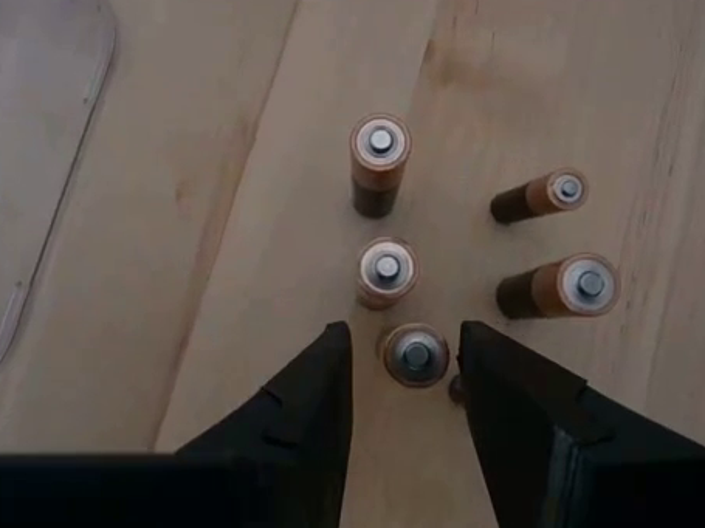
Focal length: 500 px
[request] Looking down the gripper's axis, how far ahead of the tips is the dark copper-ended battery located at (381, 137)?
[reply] 0.7 in or so.
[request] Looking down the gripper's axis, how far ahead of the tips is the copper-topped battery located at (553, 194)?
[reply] 0.8 in or so.
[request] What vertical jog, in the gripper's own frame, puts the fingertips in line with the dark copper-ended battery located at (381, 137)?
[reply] It's 1.7 in up in the gripper's frame.
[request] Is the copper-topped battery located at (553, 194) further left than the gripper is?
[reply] no
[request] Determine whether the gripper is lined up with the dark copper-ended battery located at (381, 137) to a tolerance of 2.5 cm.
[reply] no
